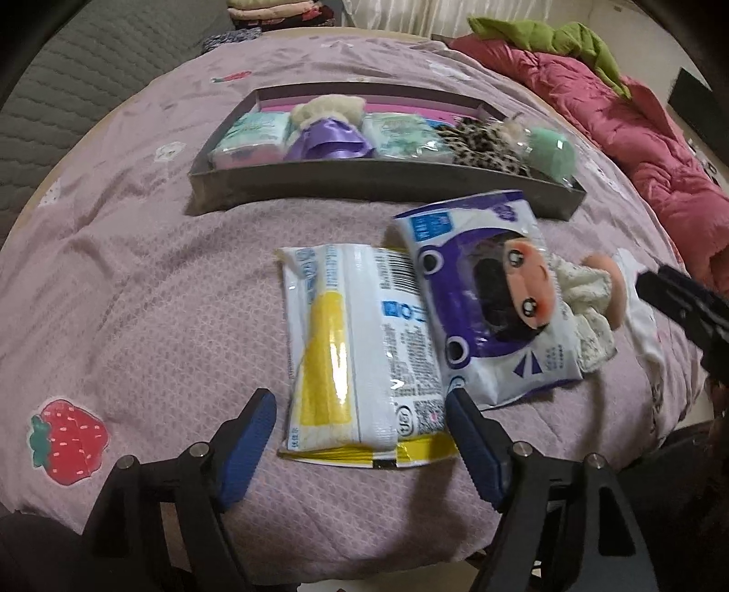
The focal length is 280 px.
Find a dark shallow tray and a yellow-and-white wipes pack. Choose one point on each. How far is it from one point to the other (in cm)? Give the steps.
Dark shallow tray: pixel (365, 185), depth ≈ 15.2 cm
Yellow-and-white wipes pack: pixel (351, 355), depth ≈ 11.0 cm
Offset in the image plane ≈ 9.4 cm
Depth offset = 15.2 - 11.0 = 4.2 cm
Total distance = √(offset in the image plane² + depth offset²) = √(9.4² + 4.2²) = 10.3 cm
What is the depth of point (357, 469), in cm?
10.1
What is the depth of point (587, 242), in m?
0.178
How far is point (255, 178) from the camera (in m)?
0.139
